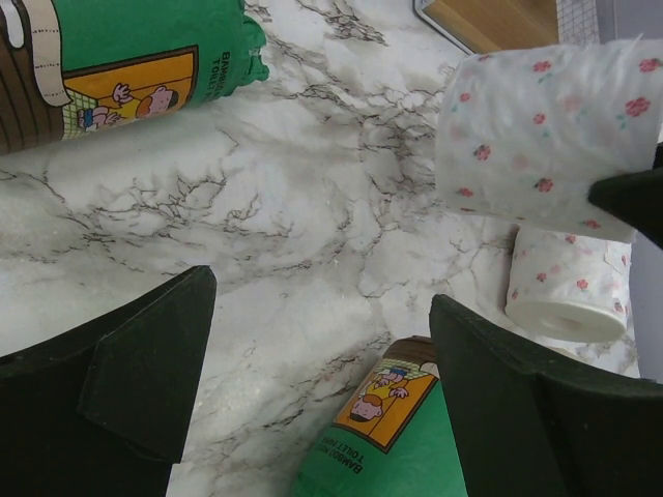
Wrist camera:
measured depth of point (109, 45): 15 cm.
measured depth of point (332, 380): 29 cm.
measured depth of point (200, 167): 25 cm.
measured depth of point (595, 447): 6 cm.
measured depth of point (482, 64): 25 cm.
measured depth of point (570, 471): 7 cm.
